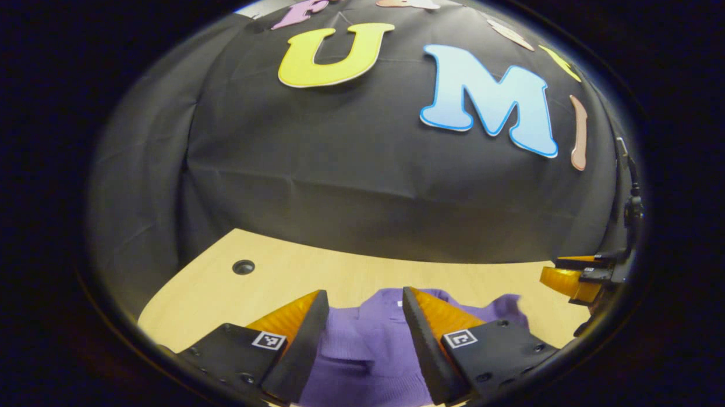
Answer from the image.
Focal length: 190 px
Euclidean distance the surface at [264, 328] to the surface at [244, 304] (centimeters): 28.6
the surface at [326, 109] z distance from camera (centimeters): 39.8
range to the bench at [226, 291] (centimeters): 27.0
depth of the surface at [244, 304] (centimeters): 25.4
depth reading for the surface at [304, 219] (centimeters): 49.6
